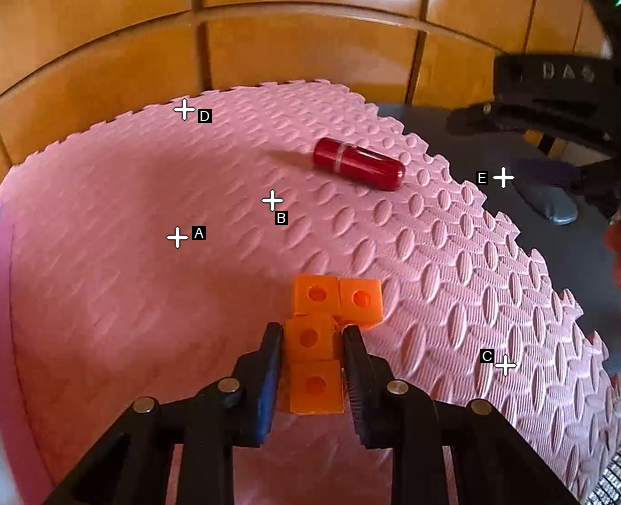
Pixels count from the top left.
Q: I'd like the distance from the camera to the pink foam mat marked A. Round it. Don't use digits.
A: seventeen centimetres
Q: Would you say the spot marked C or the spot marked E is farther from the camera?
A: the spot marked E
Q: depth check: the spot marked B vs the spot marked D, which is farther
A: the spot marked D
